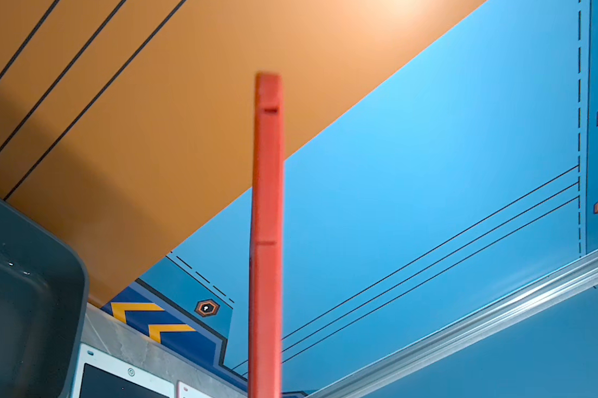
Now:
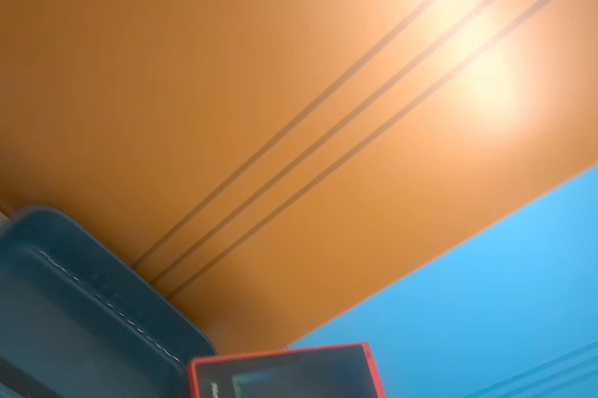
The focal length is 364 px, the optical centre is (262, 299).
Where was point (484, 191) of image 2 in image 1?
[367, 43]
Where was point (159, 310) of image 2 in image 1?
out of view
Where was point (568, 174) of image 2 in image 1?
[453, 21]
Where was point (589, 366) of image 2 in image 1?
[469, 247]
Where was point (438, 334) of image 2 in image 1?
[331, 225]
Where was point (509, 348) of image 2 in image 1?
[399, 235]
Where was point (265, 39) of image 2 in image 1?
out of view
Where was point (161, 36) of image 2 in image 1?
out of view
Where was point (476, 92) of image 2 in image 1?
out of view
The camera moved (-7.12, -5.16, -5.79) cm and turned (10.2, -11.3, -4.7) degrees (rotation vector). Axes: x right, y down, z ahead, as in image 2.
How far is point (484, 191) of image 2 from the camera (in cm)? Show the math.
Same point in image 1: (367, 43)
Lens distortion: small, but non-square pixels can throw off triangulation
Depth ~ 48.3 cm
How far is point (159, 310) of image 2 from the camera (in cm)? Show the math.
Same point in image 1: out of view, so can't triangulate
Depth ~ 57.4 cm
